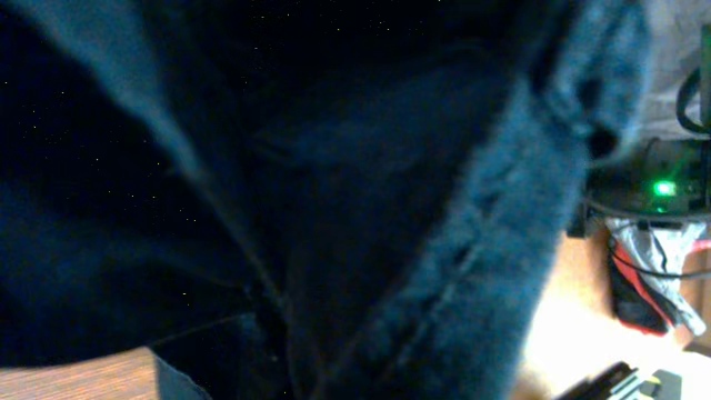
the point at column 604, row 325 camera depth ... 52.5 cm
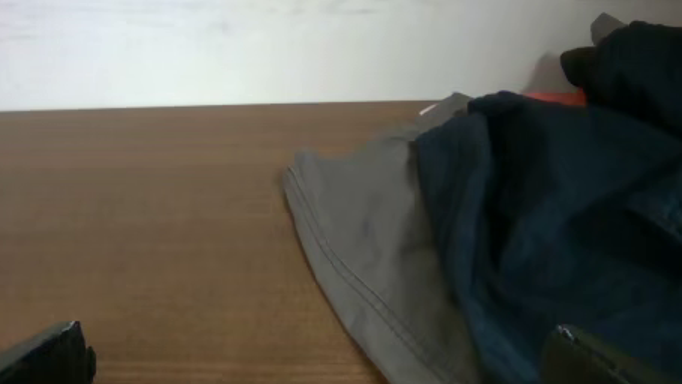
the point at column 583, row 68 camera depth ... 54.9 cm
